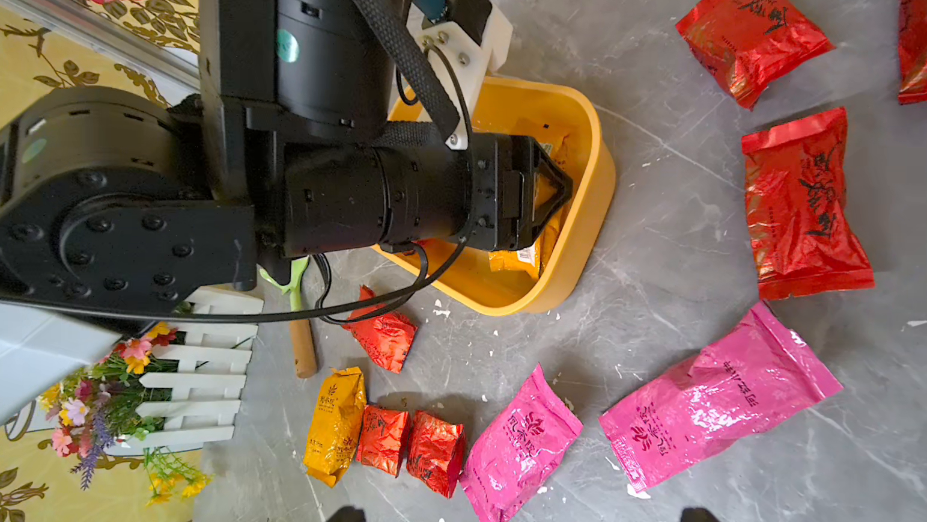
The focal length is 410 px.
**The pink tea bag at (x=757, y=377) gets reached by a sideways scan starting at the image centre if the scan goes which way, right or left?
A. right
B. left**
A

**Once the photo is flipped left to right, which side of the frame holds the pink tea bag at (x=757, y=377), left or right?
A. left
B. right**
A

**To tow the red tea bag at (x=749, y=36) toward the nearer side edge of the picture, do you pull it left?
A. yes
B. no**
B

